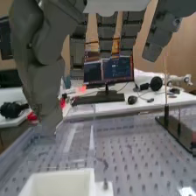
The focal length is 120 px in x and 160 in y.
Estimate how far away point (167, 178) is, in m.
0.24
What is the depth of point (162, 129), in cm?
40.1
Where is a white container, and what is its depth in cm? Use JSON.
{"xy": [61, 180], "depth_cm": 19.3}
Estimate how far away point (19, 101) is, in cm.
103.1
